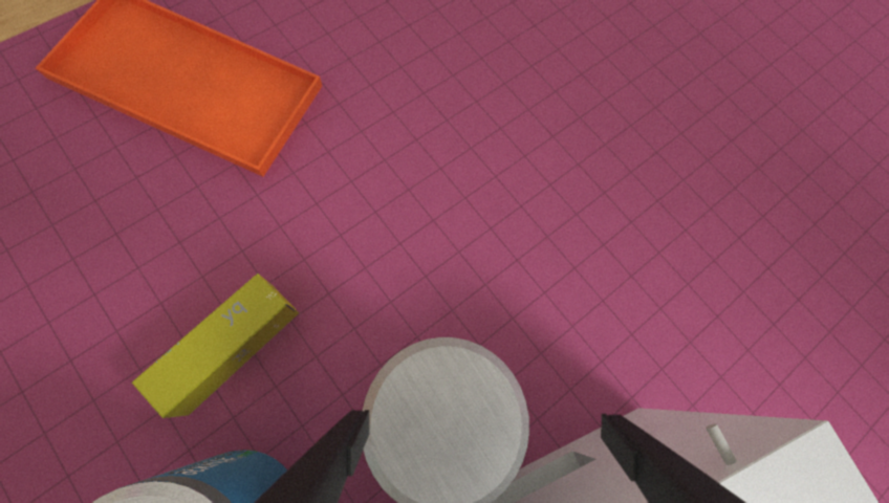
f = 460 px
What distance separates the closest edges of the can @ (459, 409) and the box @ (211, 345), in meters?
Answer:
0.073
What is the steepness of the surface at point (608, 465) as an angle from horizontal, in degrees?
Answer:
90
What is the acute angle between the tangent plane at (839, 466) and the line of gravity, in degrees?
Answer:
90
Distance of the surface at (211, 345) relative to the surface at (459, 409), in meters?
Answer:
0.162
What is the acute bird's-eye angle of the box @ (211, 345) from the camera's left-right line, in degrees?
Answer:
47
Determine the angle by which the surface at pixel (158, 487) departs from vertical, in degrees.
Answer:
42
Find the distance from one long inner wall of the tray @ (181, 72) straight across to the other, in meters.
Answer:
0.083
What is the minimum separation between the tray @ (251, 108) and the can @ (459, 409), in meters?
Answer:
0.167
